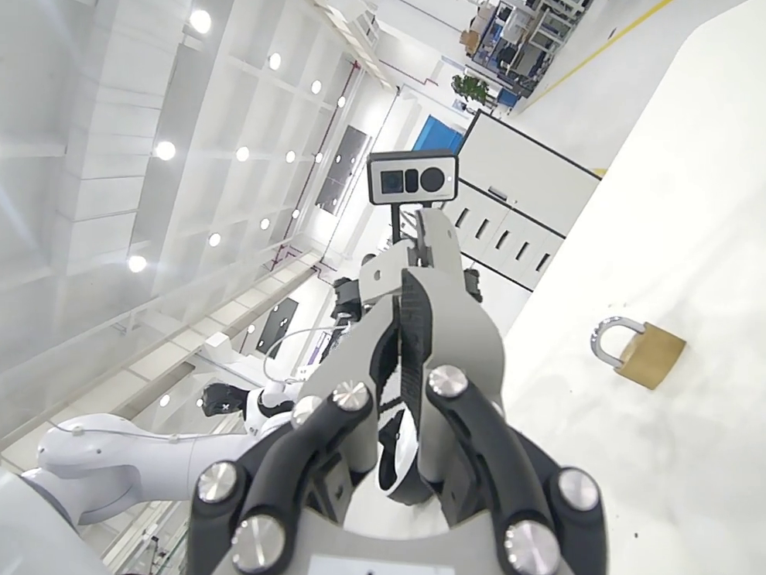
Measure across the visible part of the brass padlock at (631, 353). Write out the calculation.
Actual size ≈ 4.4 cm
Edges: (621, 375), (647, 322)
Size in pixels = √((647 - 621)² + (375 - 322)²) = 59 px
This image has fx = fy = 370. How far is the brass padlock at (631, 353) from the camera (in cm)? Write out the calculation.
Distance = focal length · actual size / size in pixels = 370 · 4.4 / 59 = 27.6 cm
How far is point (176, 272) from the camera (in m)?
4.69
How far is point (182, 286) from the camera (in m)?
4.89
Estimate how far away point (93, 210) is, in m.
3.23
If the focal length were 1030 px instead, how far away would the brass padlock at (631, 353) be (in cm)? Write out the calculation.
Distance = focal length · actual size / size in pixels = 1030 · 4.4 / 59 = 76.8 cm
